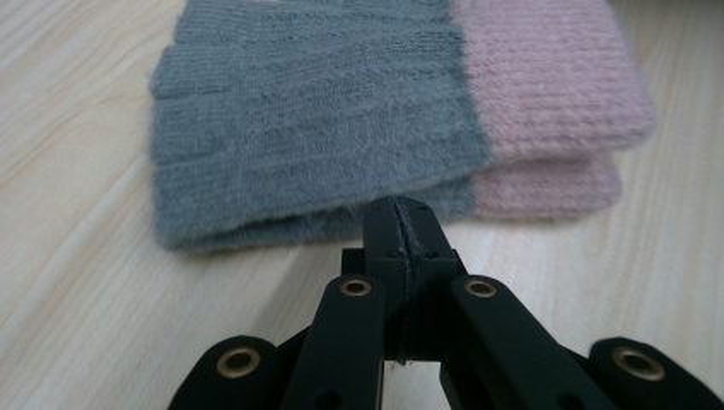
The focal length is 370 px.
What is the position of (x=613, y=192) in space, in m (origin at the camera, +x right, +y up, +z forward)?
(0.085, 0.004, 0.124)

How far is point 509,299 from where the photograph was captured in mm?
68

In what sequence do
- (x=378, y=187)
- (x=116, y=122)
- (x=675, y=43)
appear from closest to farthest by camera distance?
(x=378, y=187) → (x=116, y=122) → (x=675, y=43)

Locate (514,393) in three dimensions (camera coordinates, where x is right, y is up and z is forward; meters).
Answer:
(0.019, -0.024, 0.047)

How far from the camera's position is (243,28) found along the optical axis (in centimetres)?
14.6

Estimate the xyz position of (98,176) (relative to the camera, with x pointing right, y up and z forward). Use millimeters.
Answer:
(-89, 10, 123)

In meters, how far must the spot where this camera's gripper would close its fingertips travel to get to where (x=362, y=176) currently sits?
0.02

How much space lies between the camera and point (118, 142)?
128mm

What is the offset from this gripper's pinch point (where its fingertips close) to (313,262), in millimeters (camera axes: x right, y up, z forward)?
(-25, -11, 7)

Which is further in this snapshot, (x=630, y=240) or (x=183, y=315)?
(x=630, y=240)

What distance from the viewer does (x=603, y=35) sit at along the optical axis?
11.8 cm

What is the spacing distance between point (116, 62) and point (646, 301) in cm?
21.3

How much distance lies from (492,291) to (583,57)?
0.298 ft

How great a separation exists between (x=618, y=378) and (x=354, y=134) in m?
0.09

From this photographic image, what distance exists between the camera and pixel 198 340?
0.11 meters

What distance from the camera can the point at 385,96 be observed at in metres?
0.12

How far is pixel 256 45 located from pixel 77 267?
9.8 centimetres

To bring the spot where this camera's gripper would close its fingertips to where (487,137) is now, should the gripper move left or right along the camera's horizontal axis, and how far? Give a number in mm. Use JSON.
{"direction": "right", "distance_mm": 31}

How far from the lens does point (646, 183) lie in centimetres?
14.7

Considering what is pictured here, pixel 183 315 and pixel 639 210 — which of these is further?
pixel 639 210

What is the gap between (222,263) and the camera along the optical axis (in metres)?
0.12

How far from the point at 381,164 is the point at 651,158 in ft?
0.39

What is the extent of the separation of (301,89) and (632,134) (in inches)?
4.14

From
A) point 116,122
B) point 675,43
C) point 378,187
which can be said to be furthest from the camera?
point 675,43

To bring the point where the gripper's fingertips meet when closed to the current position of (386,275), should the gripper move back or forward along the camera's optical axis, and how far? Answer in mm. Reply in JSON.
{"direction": "back", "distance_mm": 36}

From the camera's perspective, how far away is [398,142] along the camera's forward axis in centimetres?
12.0

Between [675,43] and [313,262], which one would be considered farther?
[675,43]
